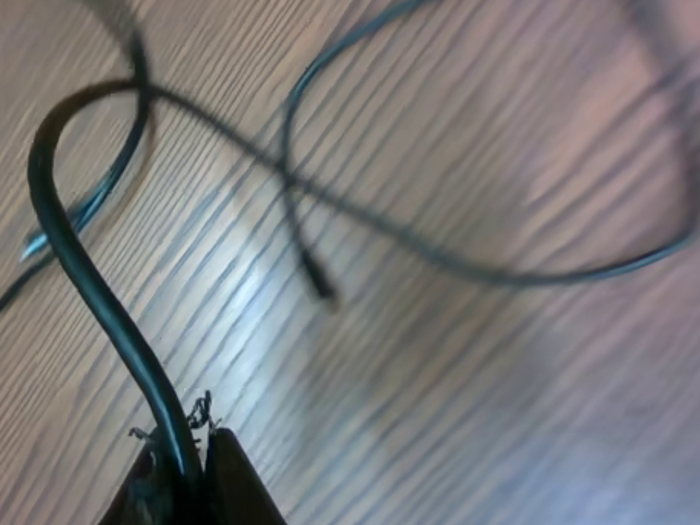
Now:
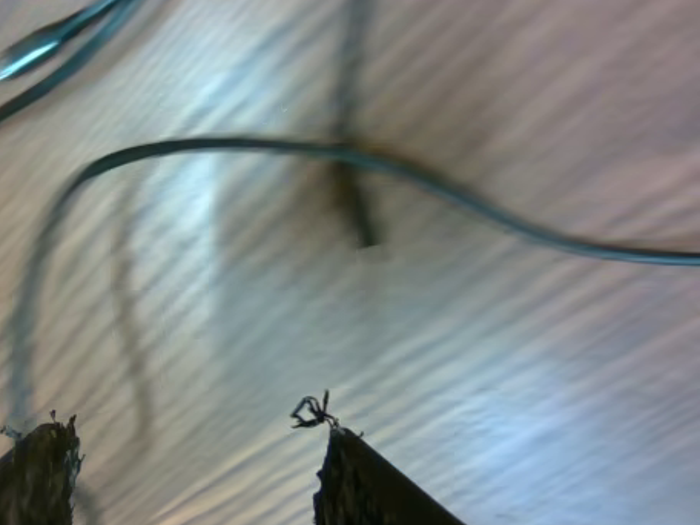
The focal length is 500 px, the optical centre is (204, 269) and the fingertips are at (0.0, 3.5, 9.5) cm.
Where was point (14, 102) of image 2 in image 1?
[33, 270]
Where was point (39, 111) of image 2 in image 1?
[49, 273]
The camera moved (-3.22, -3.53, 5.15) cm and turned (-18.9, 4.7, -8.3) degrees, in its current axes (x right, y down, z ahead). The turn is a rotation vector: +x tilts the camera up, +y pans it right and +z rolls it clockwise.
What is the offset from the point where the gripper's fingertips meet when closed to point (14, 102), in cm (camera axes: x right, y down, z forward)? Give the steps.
Match in image 1: (33, 270)
Lens distortion: small, but the point shifts too little to triangulate reliably
Depth by eye ≈ 20.1 cm
Right of the camera = (x − centre x) × depth ÷ focal length = (14 − 204) × 20.1 ÷ 500 = -7.6 cm
Down from the camera = (y − centre y) × depth ÷ focal length = (102 − 269) × 20.1 ÷ 500 = -6.7 cm
From the fingertips = (right, down, depth) − fingertips = (-7.6, -6.7, 20.1) − (0.0, 3.5, 9.5) = (-7.6, -10.2, 10.6) cm
Is that point where the fingertips would close? no
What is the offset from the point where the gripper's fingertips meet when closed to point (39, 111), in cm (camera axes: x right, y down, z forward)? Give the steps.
Match in image 1: (49, 273)
Lens distortion: small
Corrected for the turn = (49, 273) rotated by (18.9, -4.7, 8.3) degrees = (5, 72)
Parallax in y = 72 − 111 = -39 px
Pixels from centre = 72 − 269 = -197 px
Depth = (focal length × move down − pixels from centre × move ahead) ÷ parallax = (500 × (-3.53) − (-197) × 5.15) ÷ (-39) = (-1765 − (-1014.55)) ÷ (-39) = -750.45 ÷ (-39) = 19.2 cm
Right of the camera = (x − centre x) × depth ÷ focal length = (39 − 204) × 19.2 ÷ 500 = -6.3 cm
Down from the camera = (y − centre y) × depth ÷ focal length = (111 − 269) × 19.2 ÷ 500 = -6.1 cm
From the fingertips = (right, down, depth) − fingertips = (-6.3, -6.1, 19.2) − (0.0, 3.5, 9.5) = (-6.3, -9.6, 9.7) cm
Is that point where the fingertips would close? no
